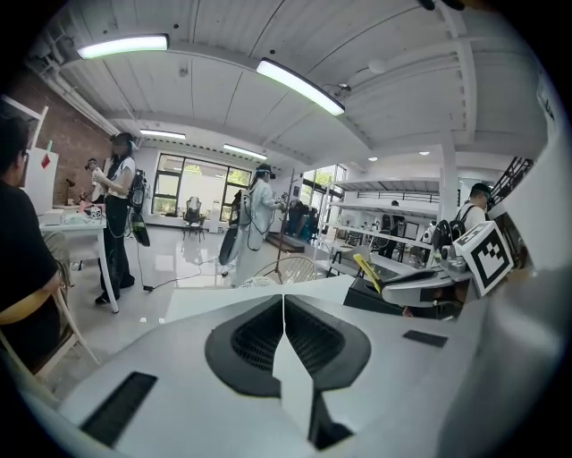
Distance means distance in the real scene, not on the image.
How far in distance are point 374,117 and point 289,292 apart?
9.002 ft

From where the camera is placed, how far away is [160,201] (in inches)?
140.11

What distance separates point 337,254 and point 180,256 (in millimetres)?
2730

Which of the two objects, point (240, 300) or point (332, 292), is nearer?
point (240, 300)

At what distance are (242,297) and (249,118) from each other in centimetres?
315.0

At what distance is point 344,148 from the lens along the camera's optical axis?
2745mm

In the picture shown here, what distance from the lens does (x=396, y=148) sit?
1852mm

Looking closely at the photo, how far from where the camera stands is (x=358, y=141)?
2.068 m

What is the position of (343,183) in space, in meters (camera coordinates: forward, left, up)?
(2.316, -1.109, 0.866)

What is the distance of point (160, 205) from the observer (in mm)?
3581

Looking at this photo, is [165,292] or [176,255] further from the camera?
[176,255]

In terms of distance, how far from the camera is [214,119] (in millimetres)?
2217

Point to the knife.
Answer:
(366, 272)

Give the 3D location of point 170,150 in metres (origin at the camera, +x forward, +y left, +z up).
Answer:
(3.257, 3.758, 2.626)

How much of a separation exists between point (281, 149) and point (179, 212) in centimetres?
389.5

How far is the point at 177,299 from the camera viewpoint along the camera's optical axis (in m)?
0.288

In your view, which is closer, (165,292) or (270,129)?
(165,292)

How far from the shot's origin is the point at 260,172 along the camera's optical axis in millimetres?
1464
